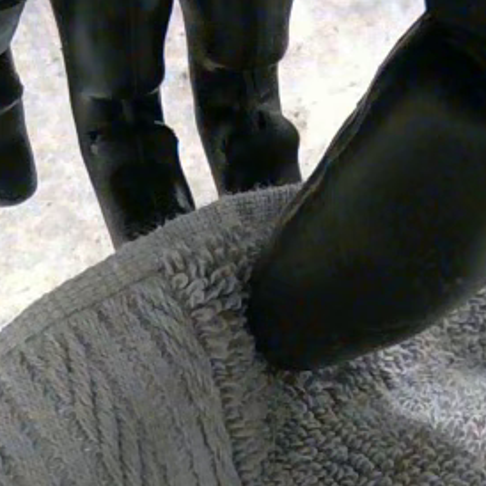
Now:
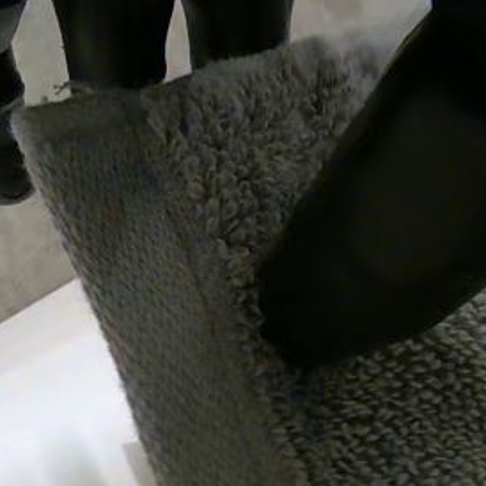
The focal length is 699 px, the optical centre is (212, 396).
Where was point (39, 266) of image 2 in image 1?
out of view
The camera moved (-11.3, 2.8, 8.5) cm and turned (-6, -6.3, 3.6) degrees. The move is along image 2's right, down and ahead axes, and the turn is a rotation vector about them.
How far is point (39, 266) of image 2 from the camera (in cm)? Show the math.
In image 1: out of view, so can't triangulate
Estimated depth ~ 56.0 cm
